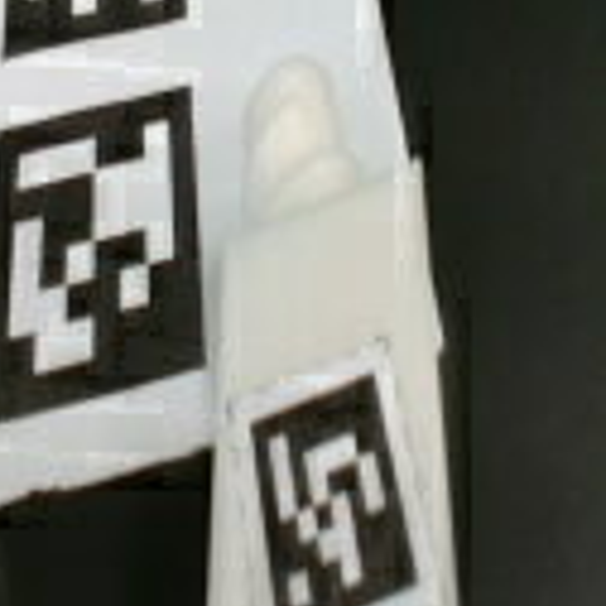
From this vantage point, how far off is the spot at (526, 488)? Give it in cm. 14.8 cm
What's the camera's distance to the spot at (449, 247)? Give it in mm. 168 mm
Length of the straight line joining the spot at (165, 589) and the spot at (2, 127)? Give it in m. 0.083 m
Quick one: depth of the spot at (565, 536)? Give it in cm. 14.5 cm
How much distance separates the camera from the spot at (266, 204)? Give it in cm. 14.1 cm
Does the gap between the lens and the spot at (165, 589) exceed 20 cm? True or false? false
